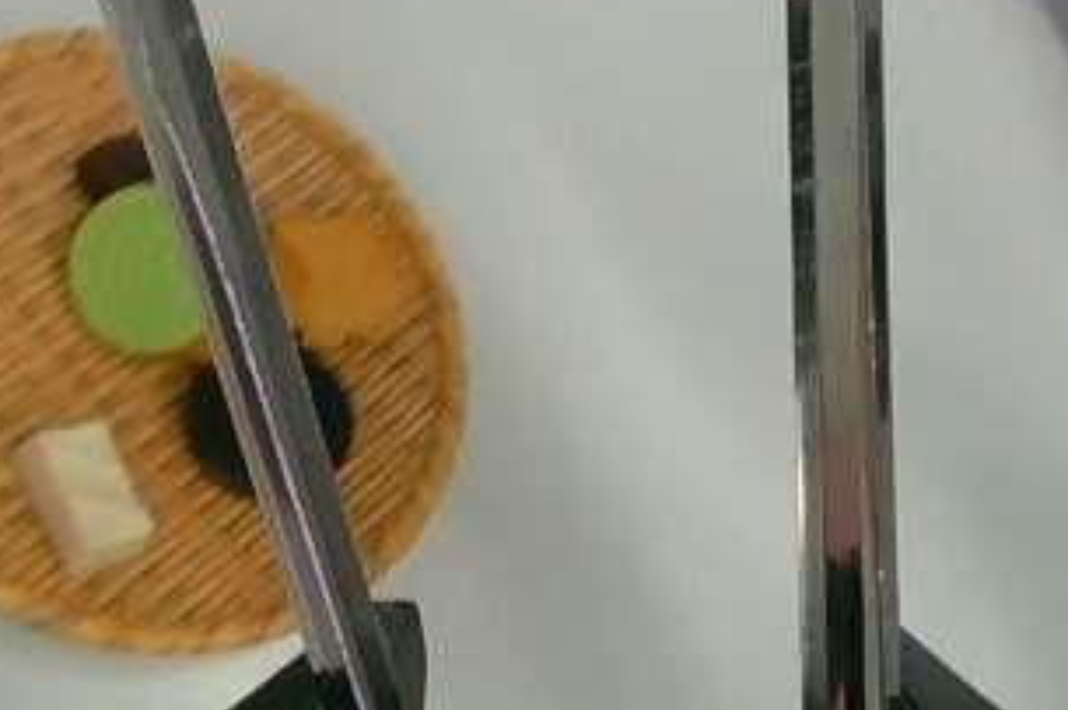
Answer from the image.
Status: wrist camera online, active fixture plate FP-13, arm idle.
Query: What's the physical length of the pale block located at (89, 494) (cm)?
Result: Around 3.7 centimetres.
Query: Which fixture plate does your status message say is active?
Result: FP-13
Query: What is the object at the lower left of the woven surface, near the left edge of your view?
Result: A pale, cream-coloured block
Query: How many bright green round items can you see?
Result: Just one
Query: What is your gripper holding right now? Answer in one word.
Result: Nothing
